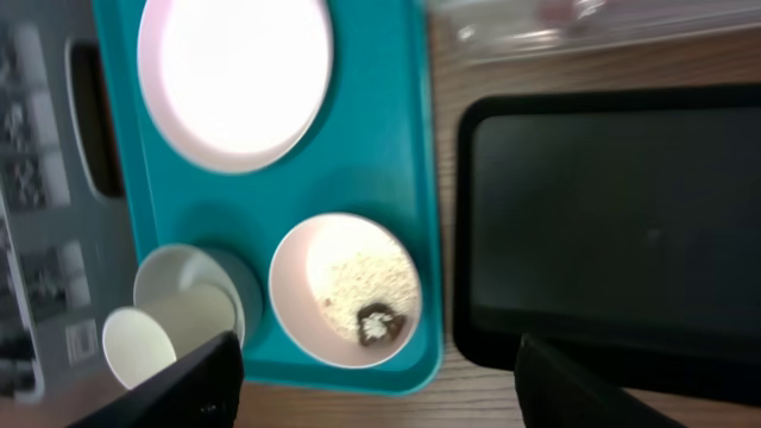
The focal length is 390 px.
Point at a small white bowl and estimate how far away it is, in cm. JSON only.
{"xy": [334, 231], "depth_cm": 30.2}
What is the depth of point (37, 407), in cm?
50.0
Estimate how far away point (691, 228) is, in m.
0.254
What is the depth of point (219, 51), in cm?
33.5
